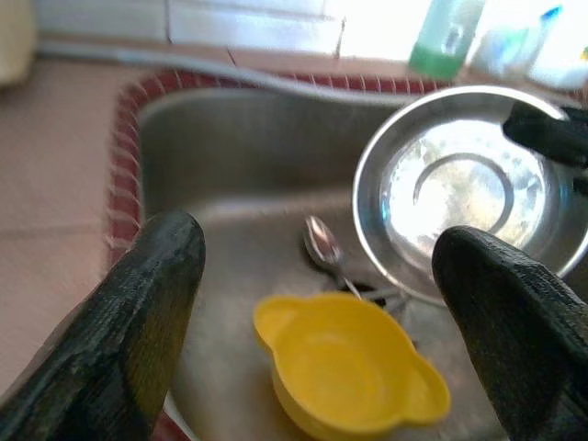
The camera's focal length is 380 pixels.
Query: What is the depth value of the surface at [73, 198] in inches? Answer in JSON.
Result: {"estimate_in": 7.4}
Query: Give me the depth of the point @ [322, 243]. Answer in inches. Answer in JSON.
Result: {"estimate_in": 15.9}
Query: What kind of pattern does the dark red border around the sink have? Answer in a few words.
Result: Small tiles with pale grout lines
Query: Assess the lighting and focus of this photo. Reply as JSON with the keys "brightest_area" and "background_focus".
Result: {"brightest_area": "top right", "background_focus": "blurry"}
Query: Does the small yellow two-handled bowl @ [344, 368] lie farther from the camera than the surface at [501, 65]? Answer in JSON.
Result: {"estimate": false}
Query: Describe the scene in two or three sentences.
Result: A metal kitchen sink is set into a tiled counter, with a yellow two-handled bowl and some cutlery inside it. A shiny round metal dish or pan is at the right, and dark gripper fingers reach in from the lower edges. Blurred bottles stand at the back right near a pale tiled wall.
